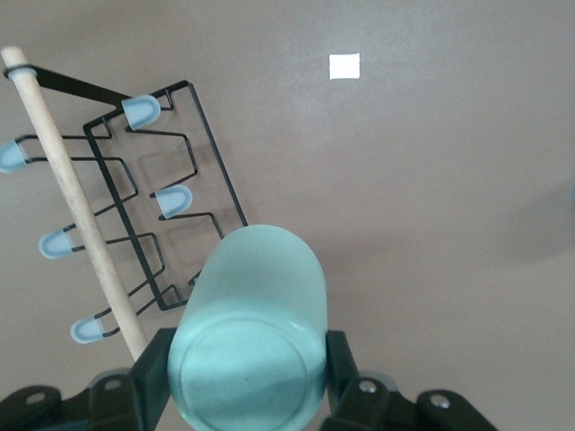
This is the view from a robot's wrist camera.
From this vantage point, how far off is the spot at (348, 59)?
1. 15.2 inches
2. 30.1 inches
1
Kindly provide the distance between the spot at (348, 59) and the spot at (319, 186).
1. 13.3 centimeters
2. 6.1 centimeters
1
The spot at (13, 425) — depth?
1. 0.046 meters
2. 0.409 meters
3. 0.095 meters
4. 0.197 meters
3
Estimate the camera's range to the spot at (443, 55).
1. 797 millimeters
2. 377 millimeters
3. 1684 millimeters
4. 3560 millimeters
2
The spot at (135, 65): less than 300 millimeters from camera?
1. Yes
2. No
2
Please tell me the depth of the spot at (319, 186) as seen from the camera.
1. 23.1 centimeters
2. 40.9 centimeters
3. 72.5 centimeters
2
